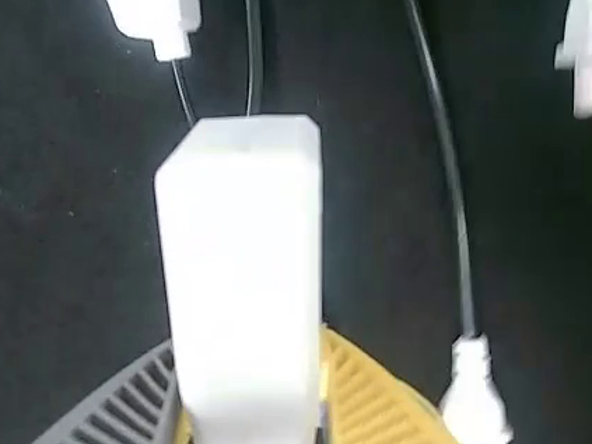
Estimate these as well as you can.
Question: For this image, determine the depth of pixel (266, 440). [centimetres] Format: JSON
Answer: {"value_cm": 10.8}

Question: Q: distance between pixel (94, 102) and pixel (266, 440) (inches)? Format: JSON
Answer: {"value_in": 5.4}

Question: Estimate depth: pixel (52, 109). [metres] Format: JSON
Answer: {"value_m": 0.207}

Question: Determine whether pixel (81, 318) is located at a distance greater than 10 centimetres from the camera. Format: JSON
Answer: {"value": true}

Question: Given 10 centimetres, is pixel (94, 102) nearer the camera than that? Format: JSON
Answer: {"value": false}

